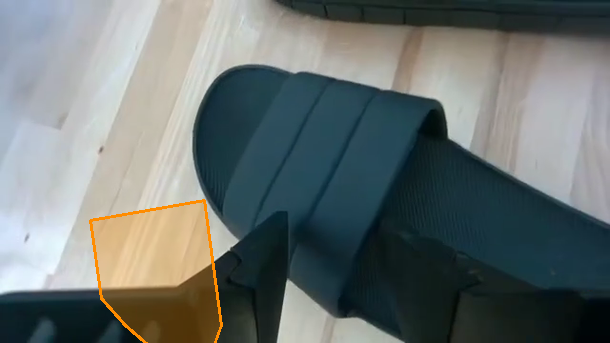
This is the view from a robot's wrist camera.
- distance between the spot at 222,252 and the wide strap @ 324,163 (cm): 9.7
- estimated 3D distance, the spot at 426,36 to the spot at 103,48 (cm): 24.4
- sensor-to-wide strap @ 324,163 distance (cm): 12.7
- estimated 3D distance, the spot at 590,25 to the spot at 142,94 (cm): 26.8
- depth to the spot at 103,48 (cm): 24.6
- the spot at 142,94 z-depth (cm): 22.6
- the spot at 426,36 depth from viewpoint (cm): 18.1
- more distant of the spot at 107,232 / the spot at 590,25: spot at 107,232
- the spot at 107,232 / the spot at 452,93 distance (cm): 23.6
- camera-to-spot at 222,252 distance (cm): 18.4
